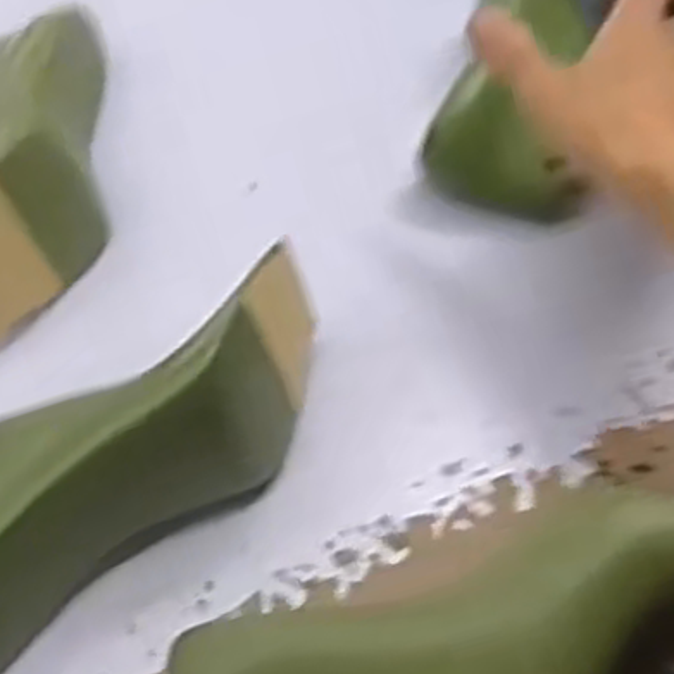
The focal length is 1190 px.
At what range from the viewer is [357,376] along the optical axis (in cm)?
53.9

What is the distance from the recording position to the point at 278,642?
0.371 m

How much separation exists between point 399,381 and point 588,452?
3.49 inches

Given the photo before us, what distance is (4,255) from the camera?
0.532 m

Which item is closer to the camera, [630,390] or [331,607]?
[331,607]

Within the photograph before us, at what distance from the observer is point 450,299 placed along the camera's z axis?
0.572 m

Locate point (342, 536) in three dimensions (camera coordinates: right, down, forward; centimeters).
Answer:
(0.2, 8.1, 47.8)

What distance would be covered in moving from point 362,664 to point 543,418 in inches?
7.49

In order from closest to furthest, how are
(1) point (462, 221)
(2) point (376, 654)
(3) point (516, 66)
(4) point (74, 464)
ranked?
(2) point (376, 654)
(4) point (74, 464)
(3) point (516, 66)
(1) point (462, 221)

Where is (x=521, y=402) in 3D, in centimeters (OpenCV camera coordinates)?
(8.1, 2.9, 53.2)

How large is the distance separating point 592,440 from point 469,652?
0.170 metres

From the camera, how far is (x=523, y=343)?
556 mm

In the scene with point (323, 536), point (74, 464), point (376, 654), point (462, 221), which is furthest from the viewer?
point (462, 221)

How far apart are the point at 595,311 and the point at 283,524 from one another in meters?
0.190

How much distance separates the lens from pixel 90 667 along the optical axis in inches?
17.27

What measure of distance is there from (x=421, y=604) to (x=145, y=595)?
0.131 m

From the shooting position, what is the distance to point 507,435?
51.8 cm

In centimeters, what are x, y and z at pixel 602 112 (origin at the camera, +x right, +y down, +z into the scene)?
(10.6, -8.9, 48.9)

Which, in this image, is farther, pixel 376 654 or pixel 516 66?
pixel 516 66

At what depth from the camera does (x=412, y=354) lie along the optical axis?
1.804 ft

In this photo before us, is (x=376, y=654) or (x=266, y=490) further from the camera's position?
(x=266, y=490)

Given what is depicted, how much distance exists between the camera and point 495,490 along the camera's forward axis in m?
0.494

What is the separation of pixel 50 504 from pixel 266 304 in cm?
12.3
